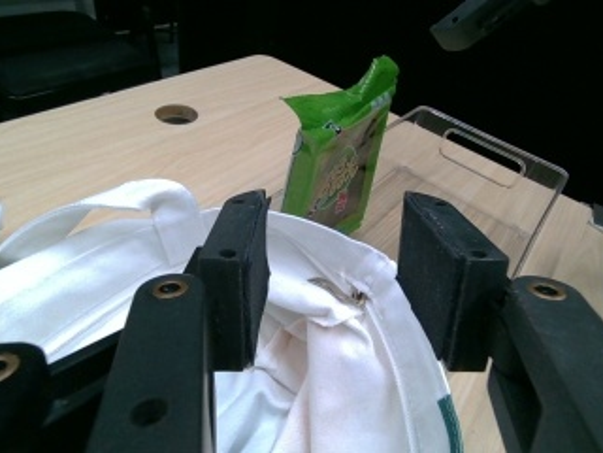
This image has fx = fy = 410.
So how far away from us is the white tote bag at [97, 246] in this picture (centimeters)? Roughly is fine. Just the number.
21
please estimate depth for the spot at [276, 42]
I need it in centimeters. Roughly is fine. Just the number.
138
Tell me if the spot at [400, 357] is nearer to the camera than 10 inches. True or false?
true
